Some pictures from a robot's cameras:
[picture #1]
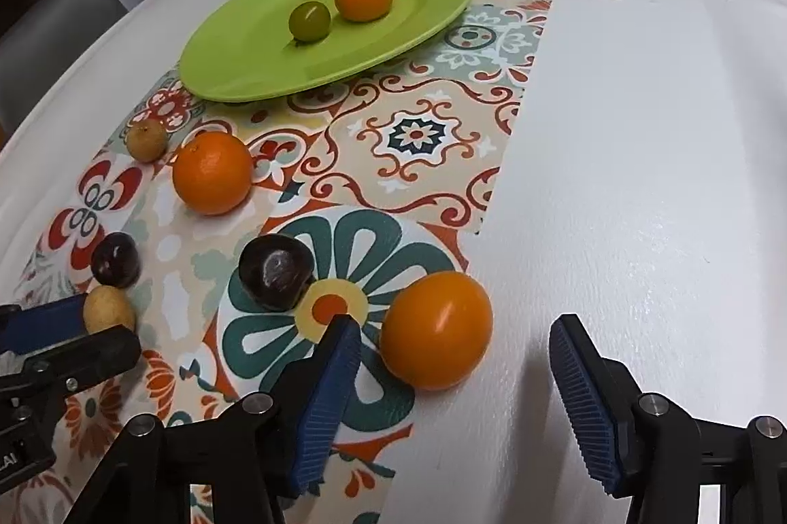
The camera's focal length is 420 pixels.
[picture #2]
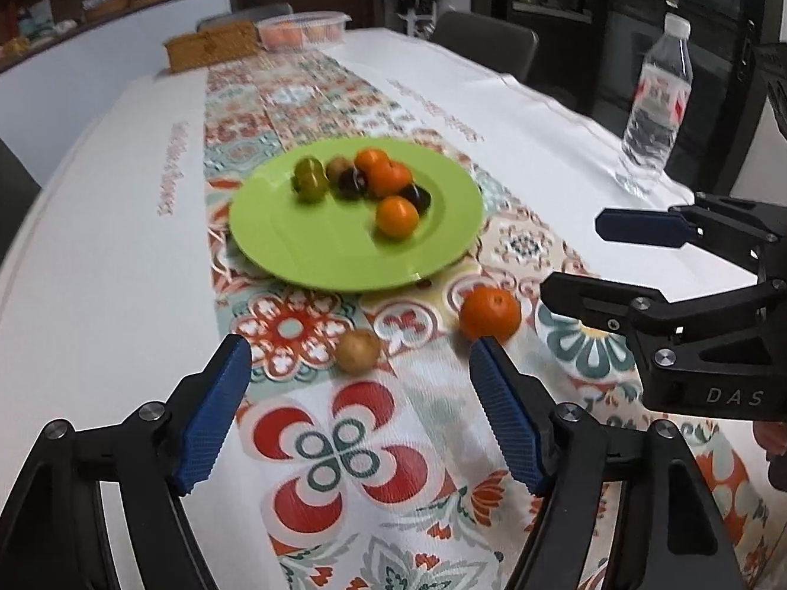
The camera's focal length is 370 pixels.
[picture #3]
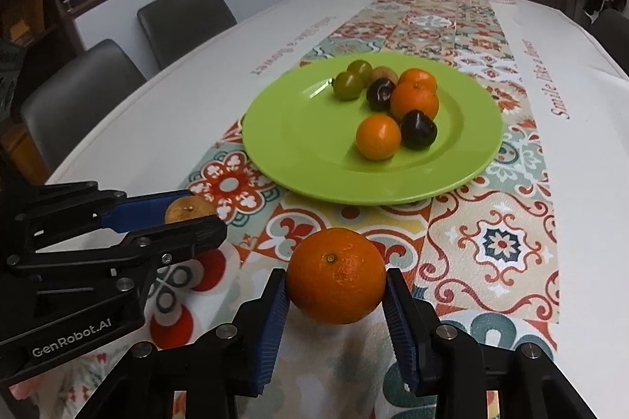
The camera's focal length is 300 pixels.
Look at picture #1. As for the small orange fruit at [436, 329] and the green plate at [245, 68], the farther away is the green plate.
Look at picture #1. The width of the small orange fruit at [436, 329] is 31 millimeters.
